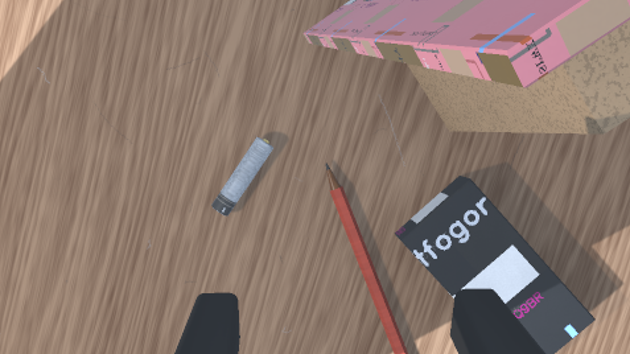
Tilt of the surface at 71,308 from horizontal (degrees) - 0 deg
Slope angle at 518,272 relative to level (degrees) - 0 deg
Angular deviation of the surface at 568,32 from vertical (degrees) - 78 deg
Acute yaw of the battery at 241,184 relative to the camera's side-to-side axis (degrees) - 55 deg
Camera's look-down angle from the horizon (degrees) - 85 deg
